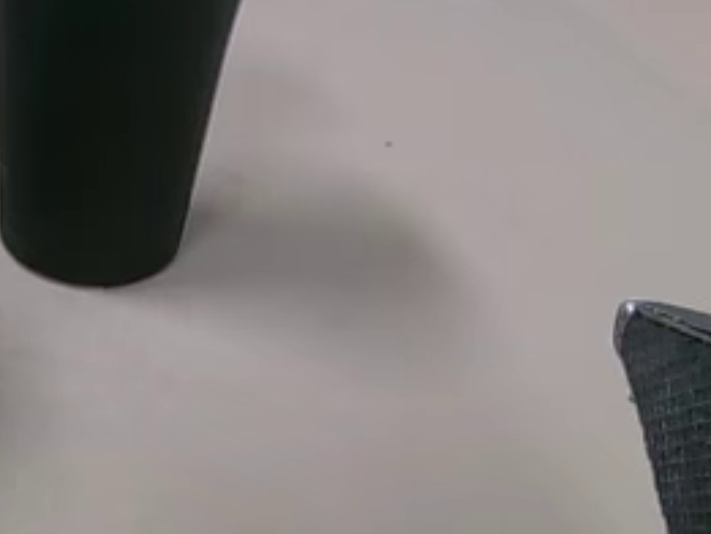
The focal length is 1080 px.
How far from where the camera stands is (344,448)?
10.45 inches

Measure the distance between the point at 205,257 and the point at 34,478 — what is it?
0.105m

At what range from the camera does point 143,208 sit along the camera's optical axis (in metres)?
0.289

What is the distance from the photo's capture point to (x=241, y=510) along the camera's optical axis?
0.241 m

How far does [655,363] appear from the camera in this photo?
0.338 feet

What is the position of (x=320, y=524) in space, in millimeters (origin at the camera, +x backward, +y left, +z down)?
(-242, 8, 58)

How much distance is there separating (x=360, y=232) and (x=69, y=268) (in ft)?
0.333

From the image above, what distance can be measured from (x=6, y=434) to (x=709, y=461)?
18.9 centimetres

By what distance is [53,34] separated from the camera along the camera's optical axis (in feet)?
0.831

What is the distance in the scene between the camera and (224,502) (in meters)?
0.242

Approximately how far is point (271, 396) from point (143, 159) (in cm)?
7.0

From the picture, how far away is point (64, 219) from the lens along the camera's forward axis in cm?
28.4

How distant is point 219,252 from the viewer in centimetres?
32.7

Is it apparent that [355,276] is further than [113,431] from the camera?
Yes

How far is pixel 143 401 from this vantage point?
26.4 cm

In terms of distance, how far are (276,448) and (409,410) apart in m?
0.040

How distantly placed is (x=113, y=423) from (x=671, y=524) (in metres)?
0.180

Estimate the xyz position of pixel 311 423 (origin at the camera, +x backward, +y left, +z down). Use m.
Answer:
(-0.271, 0.011, 0.039)

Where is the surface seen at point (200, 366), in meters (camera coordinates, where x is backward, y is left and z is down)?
(-0.282, 0.041, 0.026)
